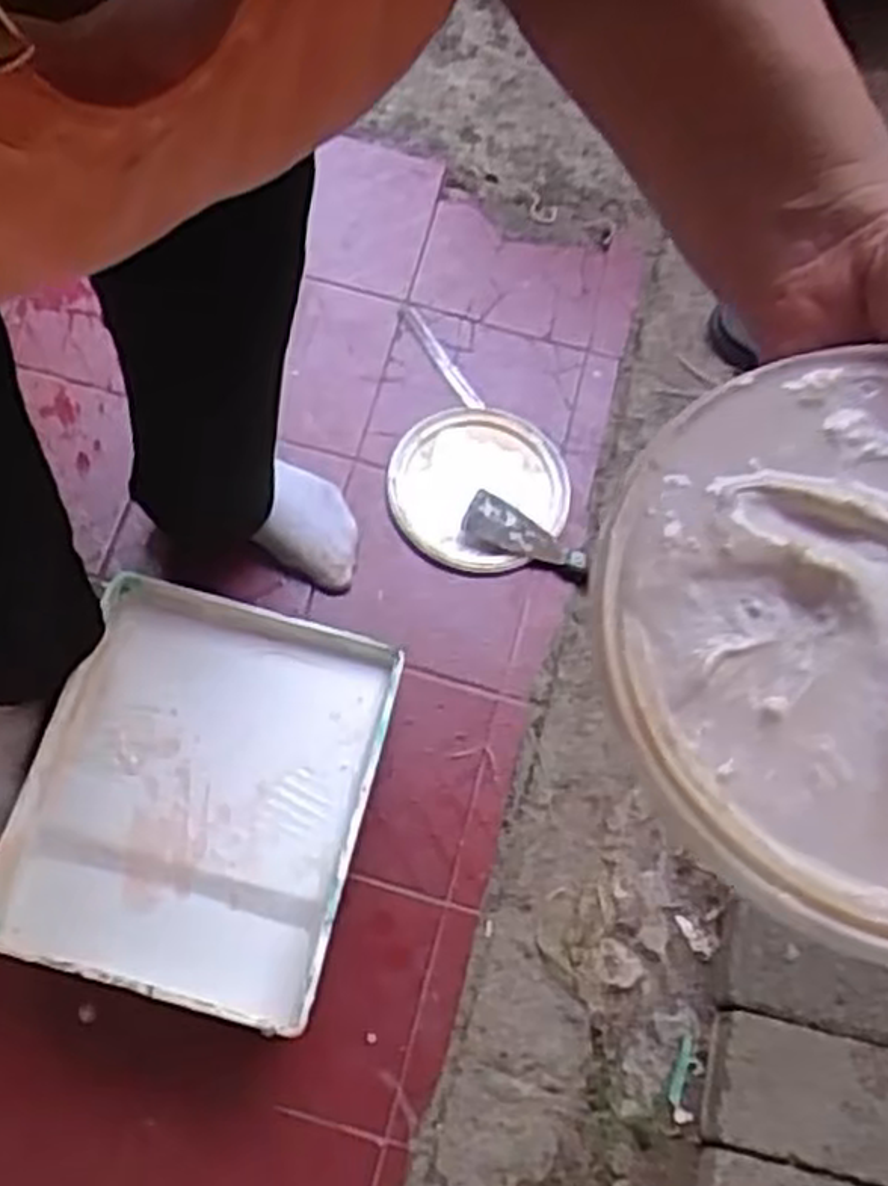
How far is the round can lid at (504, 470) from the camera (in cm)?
112.1
